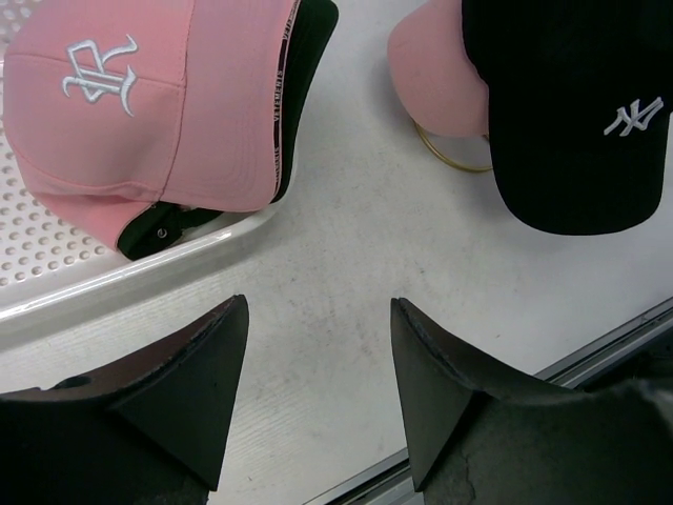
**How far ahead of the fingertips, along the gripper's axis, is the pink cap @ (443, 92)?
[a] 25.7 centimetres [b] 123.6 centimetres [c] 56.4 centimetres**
[a] 25.7 centimetres

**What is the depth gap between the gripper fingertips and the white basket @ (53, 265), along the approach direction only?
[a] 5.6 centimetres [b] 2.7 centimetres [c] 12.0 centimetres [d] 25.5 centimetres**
[c] 12.0 centimetres

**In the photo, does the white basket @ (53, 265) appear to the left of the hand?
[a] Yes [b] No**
[a] Yes

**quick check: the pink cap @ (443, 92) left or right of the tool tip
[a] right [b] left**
[a] right

